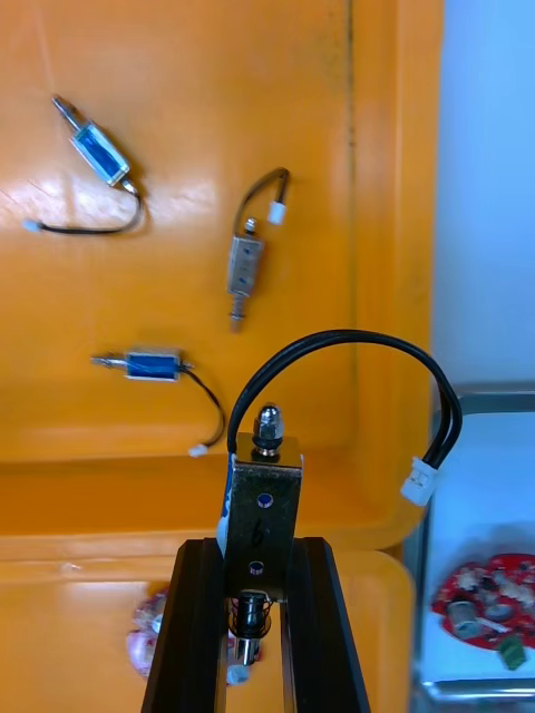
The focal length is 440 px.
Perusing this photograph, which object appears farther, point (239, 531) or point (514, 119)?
point (514, 119)

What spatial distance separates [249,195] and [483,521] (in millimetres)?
248

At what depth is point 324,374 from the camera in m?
0.257

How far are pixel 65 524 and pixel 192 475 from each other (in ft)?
0.233

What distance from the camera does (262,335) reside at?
0.251 m

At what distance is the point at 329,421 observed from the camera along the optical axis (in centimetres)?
26.5

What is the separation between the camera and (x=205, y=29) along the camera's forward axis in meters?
0.213

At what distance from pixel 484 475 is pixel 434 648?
0.139 meters

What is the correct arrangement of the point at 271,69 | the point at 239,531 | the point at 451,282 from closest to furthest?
the point at 239,531, the point at 271,69, the point at 451,282

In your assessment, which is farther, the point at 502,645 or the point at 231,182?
the point at 502,645

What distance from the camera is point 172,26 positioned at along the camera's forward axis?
0.213 meters

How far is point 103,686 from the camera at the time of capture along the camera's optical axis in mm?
323

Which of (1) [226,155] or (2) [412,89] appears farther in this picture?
(1) [226,155]

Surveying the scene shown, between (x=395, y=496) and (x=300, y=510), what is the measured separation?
48mm

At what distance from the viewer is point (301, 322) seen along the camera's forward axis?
0.249 meters

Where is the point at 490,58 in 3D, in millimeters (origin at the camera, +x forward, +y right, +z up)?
(214, 116, 142)

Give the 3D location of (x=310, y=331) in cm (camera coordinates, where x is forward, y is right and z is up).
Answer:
(25.0, 3.1, 0.8)

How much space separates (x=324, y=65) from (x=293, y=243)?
0.088 meters

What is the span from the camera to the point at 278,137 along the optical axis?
0.736ft

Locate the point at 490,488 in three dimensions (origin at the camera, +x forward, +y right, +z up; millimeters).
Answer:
(272, 147, -90)

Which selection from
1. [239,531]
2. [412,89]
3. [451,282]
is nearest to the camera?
[239,531]

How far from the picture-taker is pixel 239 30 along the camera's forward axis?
0.697ft

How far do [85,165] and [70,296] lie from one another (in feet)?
0.235
